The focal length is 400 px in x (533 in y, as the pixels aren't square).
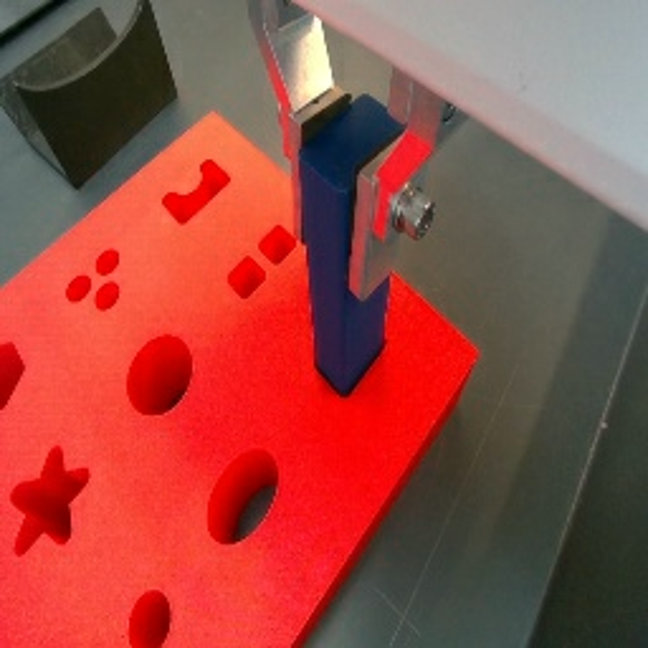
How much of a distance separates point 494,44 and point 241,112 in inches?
13.54

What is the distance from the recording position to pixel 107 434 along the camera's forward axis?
196mm

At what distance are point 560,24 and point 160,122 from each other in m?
0.382

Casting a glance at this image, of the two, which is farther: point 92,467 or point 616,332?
point 616,332

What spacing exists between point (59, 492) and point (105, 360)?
0.174ft

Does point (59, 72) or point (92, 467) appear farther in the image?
point (59, 72)

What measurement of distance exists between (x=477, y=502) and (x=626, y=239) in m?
0.194

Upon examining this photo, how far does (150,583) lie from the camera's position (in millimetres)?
169

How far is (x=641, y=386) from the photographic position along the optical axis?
22.3 cm

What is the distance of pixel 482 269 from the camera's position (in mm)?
283

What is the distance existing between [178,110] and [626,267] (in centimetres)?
38.7

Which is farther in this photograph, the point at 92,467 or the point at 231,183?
the point at 231,183

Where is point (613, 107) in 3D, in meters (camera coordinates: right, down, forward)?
(0.043, -0.024, 0.056)

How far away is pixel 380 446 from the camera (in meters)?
0.187

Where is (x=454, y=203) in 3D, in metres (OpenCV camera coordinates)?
(0.108, -0.072, 0.310)

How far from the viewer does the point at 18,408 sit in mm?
204

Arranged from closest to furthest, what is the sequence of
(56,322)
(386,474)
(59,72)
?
1. (386,474)
2. (56,322)
3. (59,72)

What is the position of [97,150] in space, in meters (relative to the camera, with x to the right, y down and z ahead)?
(-0.193, -0.116, 0.346)

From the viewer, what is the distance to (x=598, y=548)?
189mm

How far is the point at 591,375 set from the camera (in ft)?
0.807

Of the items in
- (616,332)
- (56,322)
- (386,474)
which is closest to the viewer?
(386,474)

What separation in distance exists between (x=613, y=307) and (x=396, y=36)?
0.879 feet

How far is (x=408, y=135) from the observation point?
3.98 inches
